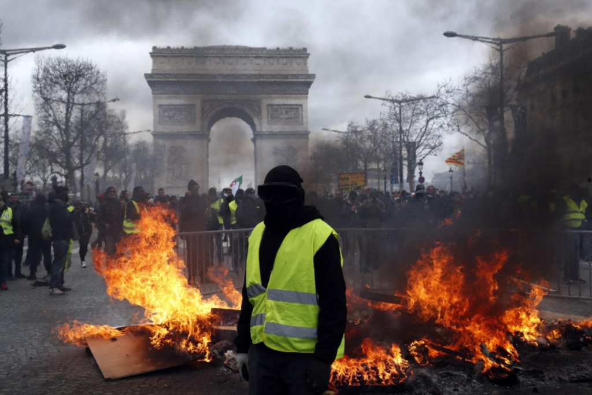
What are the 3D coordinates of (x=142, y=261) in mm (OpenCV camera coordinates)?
(-1905, 789, 6785)

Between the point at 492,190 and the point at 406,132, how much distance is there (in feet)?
70.2

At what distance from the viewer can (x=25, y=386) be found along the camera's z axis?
4.48 m

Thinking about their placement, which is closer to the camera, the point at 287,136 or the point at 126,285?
the point at 126,285

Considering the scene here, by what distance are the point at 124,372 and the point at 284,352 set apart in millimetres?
2700

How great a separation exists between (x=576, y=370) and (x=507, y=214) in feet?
9.98

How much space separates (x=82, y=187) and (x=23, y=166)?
33.5 feet

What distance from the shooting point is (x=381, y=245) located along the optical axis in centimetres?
806

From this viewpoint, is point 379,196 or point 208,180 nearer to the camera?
point 379,196

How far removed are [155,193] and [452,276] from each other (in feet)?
143

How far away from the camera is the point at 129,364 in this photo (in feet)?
15.8

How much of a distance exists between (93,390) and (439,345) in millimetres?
2873

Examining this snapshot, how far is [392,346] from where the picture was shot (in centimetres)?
462

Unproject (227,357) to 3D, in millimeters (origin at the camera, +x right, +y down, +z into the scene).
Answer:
(-604, 1413, 4824)

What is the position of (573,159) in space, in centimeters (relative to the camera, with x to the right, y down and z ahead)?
(375, -51, 738)

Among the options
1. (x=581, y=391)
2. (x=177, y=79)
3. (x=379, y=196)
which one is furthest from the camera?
(x=177, y=79)

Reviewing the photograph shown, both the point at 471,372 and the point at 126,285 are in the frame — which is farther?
the point at 126,285

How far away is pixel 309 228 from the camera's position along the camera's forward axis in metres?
2.55

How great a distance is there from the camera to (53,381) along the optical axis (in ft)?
15.0

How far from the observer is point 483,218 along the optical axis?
7617 mm

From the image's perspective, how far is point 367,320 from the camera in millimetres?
5055

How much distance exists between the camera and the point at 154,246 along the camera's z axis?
746 centimetres

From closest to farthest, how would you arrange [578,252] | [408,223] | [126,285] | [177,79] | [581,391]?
[581,391], [126,285], [578,252], [408,223], [177,79]
